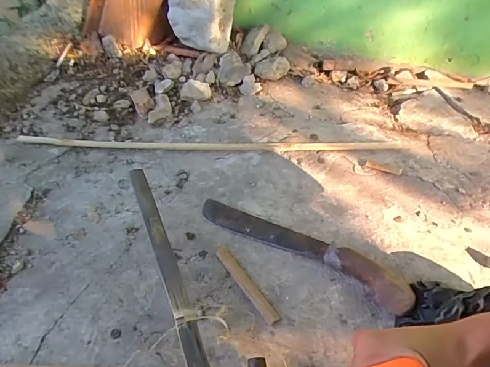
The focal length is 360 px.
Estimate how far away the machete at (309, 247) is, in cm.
62.5
